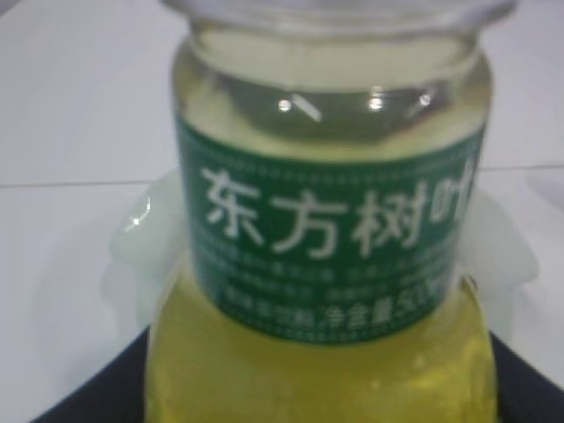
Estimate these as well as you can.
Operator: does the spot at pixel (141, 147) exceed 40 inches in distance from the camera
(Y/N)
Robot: N
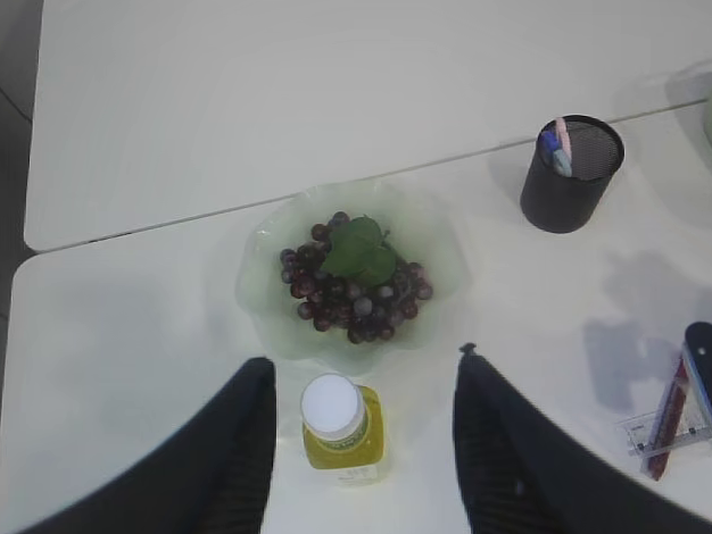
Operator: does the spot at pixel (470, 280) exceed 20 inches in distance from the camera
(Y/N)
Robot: Y
